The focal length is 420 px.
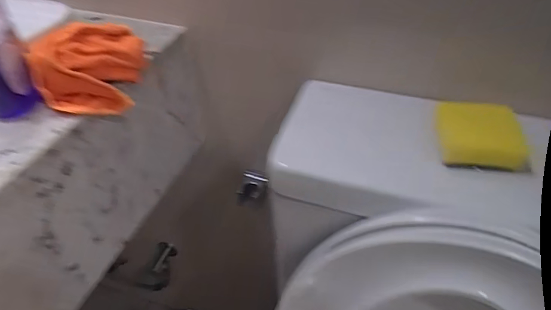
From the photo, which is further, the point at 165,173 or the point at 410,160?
the point at 165,173

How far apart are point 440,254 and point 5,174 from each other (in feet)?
1.236

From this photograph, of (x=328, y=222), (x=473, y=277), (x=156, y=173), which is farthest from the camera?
(x=156, y=173)

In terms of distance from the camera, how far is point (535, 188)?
0.392 m

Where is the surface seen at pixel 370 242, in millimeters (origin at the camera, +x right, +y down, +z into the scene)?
(89, 82, 391)

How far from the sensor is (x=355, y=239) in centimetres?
40.8

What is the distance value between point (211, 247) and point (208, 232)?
4.6 centimetres

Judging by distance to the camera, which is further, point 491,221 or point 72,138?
point 72,138

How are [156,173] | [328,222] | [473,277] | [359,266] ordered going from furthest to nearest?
[156,173], [328,222], [359,266], [473,277]

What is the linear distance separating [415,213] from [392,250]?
4.1 cm

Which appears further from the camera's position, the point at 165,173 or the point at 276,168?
the point at 165,173

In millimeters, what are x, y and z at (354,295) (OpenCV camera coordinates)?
(78, 140, 417)

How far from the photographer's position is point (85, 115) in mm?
417

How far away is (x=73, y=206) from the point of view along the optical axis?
0.429 metres

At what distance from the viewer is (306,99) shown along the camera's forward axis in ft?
1.735

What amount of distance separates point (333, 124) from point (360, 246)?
15.6cm

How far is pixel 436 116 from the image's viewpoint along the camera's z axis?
0.456m

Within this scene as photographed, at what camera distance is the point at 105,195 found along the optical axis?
477 millimetres

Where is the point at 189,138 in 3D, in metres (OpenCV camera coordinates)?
(-0.134, -0.026, 0.650)

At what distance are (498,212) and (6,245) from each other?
0.436 metres

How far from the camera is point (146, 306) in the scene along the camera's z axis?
1.204 m

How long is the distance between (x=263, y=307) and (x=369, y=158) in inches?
30.46

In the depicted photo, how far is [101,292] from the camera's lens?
119.2 centimetres
